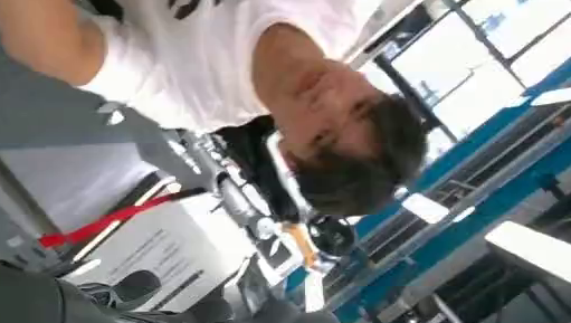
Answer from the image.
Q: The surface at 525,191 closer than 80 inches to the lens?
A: No.
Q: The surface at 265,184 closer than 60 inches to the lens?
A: No.
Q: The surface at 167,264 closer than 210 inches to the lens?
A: No.
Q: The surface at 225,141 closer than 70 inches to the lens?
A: No.
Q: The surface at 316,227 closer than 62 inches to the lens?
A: No.
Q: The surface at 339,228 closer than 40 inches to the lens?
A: No.
